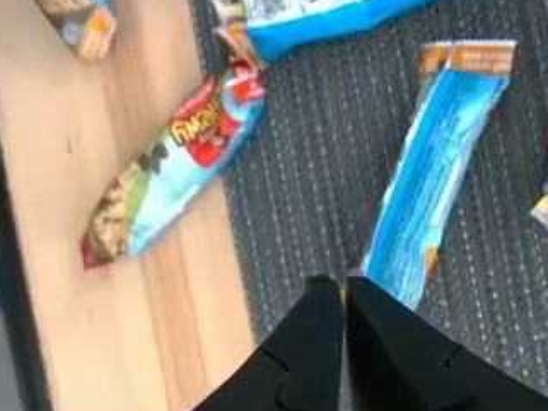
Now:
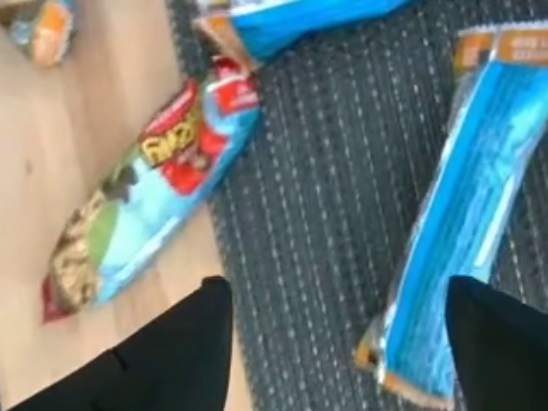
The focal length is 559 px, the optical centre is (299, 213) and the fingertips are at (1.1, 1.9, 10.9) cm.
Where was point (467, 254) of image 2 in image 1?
[424, 217]
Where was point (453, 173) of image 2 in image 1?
[414, 154]
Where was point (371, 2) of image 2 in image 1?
[356, 20]
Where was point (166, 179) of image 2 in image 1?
[190, 155]
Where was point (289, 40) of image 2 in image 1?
[291, 47]
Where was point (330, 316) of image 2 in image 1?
[318, 267]
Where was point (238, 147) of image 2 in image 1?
[248, 131]
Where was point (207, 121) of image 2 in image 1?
[225, 109]
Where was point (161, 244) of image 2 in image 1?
[183, 208]
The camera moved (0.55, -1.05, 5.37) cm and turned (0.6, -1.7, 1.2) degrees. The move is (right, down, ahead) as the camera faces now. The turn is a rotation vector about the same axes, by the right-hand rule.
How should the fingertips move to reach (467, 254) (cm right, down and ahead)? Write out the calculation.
In image 1: (424, 217)
Lens distortion: small
Corrected for the turn = (424, 217) rotated by (-0.6, 1.7, -1.2) degrees = (442, 220)
Shift in y = 220 - 254 = -34 px
Pixels from centre = 220 - 213 = 7 px
Depth = (focal length × move down - pixels from centre × move ahead) / shift = (559 × (-1.05) - 7 × 5.37) / (-34) = (-586.95 - 37.59) / (-34) = -624.54 / (-34) = 18.4 cm
Right of the camera = (x - centre x) × depth / focal length = (467 - 299) × 18.4 / 559 = 5.5 cm
Down from the camera = (y - centre y) × depth / focal length = (254 - 213) × 18.4 / 559 = 1.3 cm
Offset = (right, down, depth) - fingertips = (5.5, 1.3, 18.4) - (1.1, 1.9, 10.9) = (4.4, -0.6, 7.5) cm
Between the fingers? no
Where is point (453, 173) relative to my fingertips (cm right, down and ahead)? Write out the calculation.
In image 1: (414, 154)
Lens distortion: small
Corrected for the turn = (414, 154) rotated by (-0.6, 1.7, -1.2) degrees = (430, 157)
Shift in x = 430 - 453 = -23 px
Pixels from centre = 430 - 299 = 131 px
Depth = (focal length × move right - pixels from centre × move ahead) / shift = (559 × 0.55 - 131 × 5.37) / (-23) = (307.45 - 703.47) / (-23) = -396.02 / (-23) = 17.2 cm
Right of the camera = (x - centre x) × depth / focal length = (453 - 299) × 17.2 / 559 = 4.7 cm
Down from the camera = (y - centre y) × depth / focal length = (173 - 213) × 17.2 / 559 = -1.2 cm
Offset = (right, down, depth) - fingertips = (4.7, -1.2, 17.2) - (1.1, 1.9, 10.9) = (3.6, -3.1, 6.3) cm
Between the fingers? no
